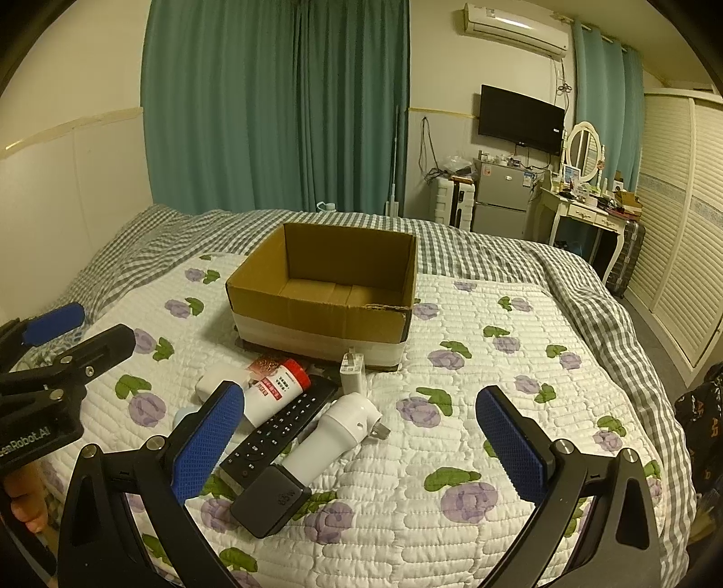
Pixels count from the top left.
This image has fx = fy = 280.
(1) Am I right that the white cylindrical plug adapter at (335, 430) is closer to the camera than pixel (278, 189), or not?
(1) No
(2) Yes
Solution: (2)
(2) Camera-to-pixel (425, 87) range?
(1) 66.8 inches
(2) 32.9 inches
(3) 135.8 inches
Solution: (1)
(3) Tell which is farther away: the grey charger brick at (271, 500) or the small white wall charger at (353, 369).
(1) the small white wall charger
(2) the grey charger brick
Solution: (1)
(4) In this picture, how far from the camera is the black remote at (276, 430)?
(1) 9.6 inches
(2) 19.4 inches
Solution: (1)
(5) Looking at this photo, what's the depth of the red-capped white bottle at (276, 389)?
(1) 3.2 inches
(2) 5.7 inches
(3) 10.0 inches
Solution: (3)
